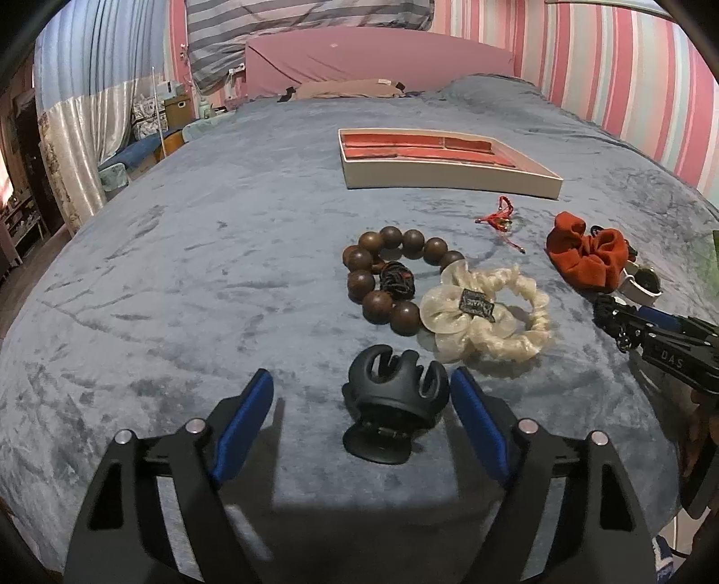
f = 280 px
### Determine the distance from the spot at (195, 386) to the spot at (204, 222).
a: 0.208 meters
b: 0.098 meters
a

### Distance between the spot at (168, 371) and the spot at (464, 208) please
a: 0.205 meters
b: 0.136 meters
c: 0.091 meters
d: 0.307 meters
d

### Give the 3D distance separating the spot at (455, 363) and the spot at (250, 223).
a: 0.235 meters
b: 0.462 meters
a

### What's the range from the camera to the spot at (250, 223)?
a: 0.181 meters
b: 0.266 meters
c: 0.389 meters
b

### whether the spot at (343, 439) is farther from the viewer than the spot at (455, 363)
a: Yes
b: No
b

### If I'm looking through this camera, how far away is the spot at (195, 386)?
a: 0.074 meters
b: 0.134 meters
b

### What distance is the spot at (204, 222) from the camera at?
a: 0.271 meters
b: 0.443 meters
c: 0.166 meters
a

